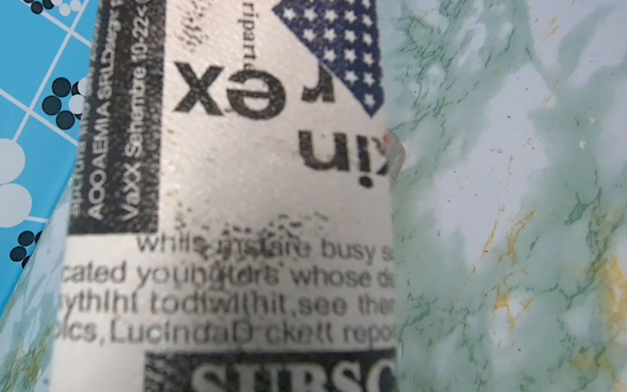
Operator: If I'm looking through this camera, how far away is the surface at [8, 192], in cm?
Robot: About 52.2 centimetres from the camera.
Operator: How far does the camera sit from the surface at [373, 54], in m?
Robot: I'd estimate 0.088 metres.
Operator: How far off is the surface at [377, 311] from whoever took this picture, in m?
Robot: Roughly 0.078 metres from the viewpoint.
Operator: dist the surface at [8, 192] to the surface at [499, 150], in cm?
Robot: Roughly 55.6 centimetres.
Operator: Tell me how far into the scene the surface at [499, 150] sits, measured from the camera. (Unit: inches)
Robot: Close to 11.1 inches.
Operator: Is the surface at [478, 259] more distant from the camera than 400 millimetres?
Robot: no
